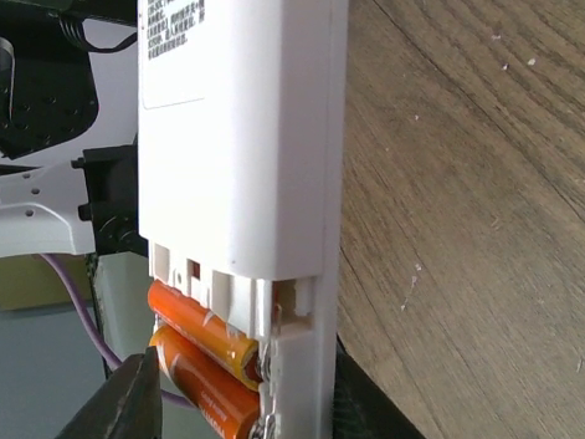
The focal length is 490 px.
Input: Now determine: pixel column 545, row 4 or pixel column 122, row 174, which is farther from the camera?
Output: pixel column 122, row 174
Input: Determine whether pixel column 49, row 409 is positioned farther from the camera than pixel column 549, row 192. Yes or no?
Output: yes
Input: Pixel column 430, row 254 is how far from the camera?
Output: roughly 11.8 inches
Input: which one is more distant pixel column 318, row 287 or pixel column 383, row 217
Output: pixel column 383, row 217
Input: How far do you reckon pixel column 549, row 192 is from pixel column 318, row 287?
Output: roughly 8.2 inches
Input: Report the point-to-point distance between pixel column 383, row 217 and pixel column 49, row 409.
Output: roughly 133.7 inches
